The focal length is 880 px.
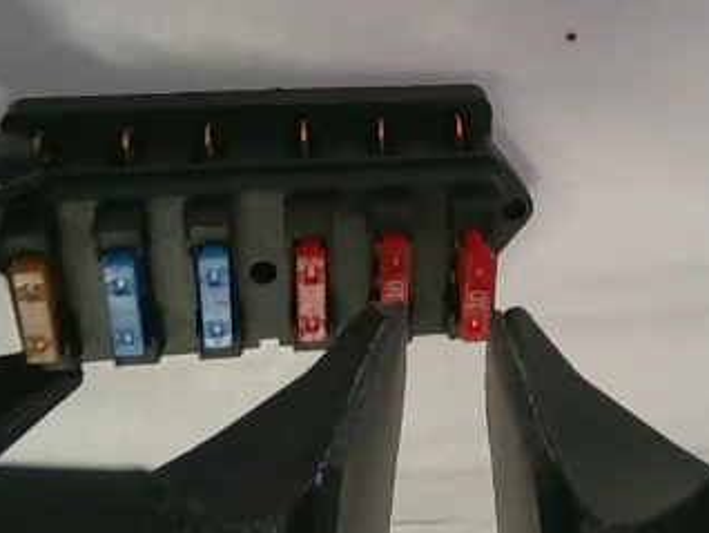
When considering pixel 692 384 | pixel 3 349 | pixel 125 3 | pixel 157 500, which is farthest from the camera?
pixel 692 384

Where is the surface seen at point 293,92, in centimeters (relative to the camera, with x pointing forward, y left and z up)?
(17.4, 1.2, 3.4)

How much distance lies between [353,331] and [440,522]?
0.439 feet

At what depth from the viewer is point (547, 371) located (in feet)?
0.353

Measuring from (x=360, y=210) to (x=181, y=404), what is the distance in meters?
0.076

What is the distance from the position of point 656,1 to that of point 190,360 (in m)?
0.131

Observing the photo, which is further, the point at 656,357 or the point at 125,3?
the point at 656,357

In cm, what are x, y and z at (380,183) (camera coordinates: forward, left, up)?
(16.7, -0.5, 1.6)

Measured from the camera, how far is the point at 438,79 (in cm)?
17.8

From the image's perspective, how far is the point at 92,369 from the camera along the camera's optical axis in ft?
0.687

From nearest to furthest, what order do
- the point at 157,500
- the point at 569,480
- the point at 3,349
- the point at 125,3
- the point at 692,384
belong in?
1. the point at 157,500
2. the point at 569,480
3. the point at 125,3
4. the point at 3,349
5. the point at 692,384

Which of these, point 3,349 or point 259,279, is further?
point 3,349

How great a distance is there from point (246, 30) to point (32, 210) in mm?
52

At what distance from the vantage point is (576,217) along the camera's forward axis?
7.78 inches

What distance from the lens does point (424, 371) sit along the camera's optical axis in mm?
217

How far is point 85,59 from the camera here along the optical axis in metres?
0.172

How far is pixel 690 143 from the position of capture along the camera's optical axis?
0.190 m

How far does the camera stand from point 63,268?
6.81 inches

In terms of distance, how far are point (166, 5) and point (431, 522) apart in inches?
6.03

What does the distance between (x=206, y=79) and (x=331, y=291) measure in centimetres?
4.9

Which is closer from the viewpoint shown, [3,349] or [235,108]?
[235,108]

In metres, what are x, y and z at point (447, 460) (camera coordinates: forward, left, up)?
(0.233, -0.025, -0.051)

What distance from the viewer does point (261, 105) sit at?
0.170 meters
